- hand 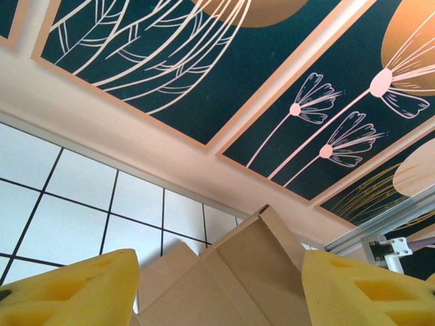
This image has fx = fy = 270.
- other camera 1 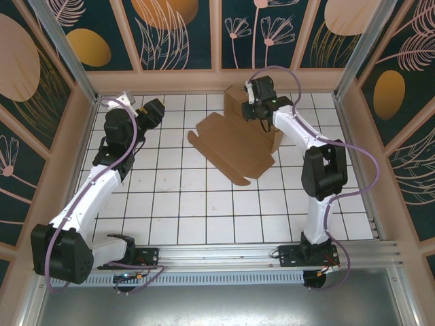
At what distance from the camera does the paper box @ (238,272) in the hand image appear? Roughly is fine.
512 millimeters.
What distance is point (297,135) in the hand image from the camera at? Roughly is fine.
555 millimeters.
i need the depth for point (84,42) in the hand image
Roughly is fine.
386 millimeters.
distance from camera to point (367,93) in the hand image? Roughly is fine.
501 millimeters.
